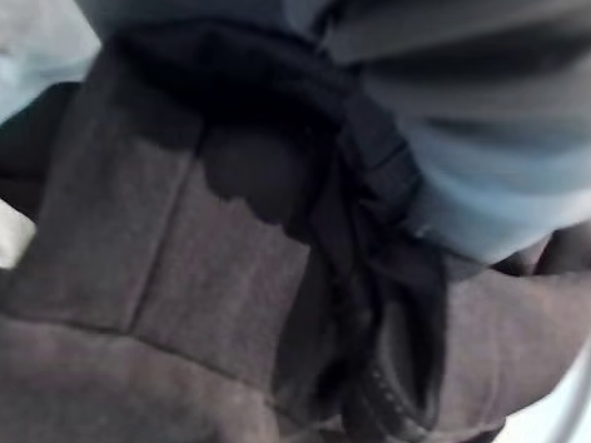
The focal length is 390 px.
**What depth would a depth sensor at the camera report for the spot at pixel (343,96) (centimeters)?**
7.4 cm

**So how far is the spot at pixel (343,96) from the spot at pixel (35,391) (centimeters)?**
7.6 cm

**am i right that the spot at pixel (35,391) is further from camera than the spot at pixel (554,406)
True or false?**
false

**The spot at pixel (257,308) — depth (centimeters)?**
7.5 cm

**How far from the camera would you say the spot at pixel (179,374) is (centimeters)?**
6.9 cm

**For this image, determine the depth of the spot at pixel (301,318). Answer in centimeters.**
7.9 cm

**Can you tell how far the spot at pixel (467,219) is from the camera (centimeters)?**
6.8 cm

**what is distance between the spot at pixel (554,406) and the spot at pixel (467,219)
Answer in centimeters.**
21.6 cm

